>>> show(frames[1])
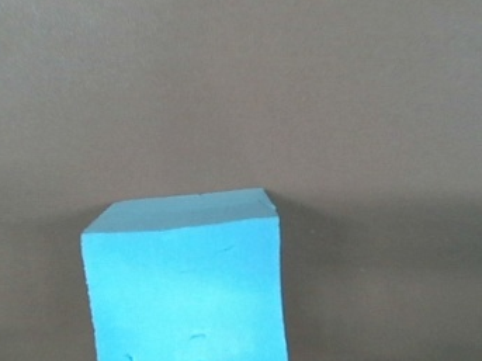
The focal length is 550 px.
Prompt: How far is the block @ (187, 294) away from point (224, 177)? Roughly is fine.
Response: 0.07m

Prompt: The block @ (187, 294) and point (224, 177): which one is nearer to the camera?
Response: the block @ (187, 294)

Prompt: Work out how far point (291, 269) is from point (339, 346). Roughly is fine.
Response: 0.04m

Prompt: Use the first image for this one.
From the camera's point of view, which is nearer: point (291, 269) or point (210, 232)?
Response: point (210, 232)

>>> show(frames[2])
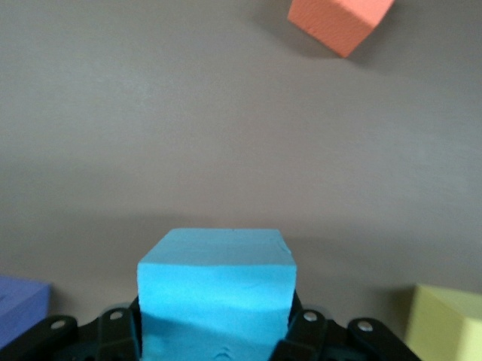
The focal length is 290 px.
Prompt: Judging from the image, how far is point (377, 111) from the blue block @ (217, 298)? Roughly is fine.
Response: 0.21m

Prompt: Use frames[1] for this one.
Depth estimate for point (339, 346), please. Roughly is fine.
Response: 0.24m

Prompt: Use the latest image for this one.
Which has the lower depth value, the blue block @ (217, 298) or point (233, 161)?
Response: the blue block @ (217, 298)

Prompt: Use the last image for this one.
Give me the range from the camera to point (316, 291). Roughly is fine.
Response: 0.26m

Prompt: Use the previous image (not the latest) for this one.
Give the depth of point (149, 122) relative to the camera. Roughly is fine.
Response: 0.22m

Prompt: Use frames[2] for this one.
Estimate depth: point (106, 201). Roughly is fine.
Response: 0.25m

